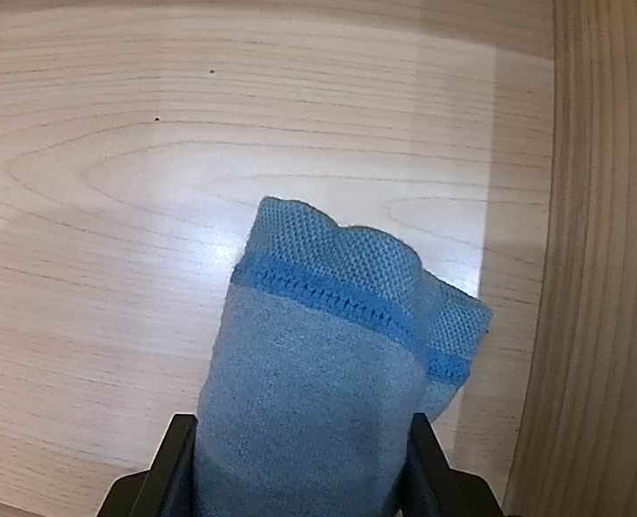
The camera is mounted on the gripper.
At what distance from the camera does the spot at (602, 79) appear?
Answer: 4.9in from the camera.
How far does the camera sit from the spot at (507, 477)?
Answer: The spot at (507, 477) sits about 6.0in away.
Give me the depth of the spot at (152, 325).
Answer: It's 5.9in away.
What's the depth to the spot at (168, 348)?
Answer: The camera is 5.9in from the spot at (168, 348).
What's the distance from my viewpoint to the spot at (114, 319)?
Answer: Estimated at 5.9in.
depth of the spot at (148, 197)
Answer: About 6.0in.
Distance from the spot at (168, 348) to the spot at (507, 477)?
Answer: Best guess: 4.4in.
